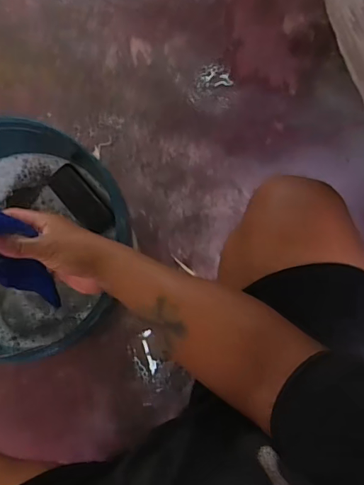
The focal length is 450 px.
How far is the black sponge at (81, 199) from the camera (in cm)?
64.3
